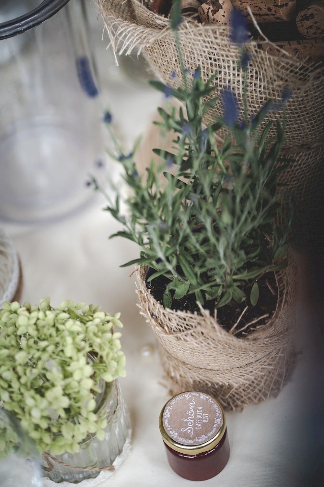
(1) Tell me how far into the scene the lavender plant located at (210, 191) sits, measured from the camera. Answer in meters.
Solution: 0.534m
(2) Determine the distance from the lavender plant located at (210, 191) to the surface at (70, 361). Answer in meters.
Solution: 0.165m
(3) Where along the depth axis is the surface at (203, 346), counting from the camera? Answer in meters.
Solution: 0.519m
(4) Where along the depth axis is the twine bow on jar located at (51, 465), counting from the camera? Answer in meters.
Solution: 0.525m
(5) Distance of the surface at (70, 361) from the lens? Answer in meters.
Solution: 0.486m
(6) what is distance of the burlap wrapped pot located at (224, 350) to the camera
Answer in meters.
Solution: 0.520m
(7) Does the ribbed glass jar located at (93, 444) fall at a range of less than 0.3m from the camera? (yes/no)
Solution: No
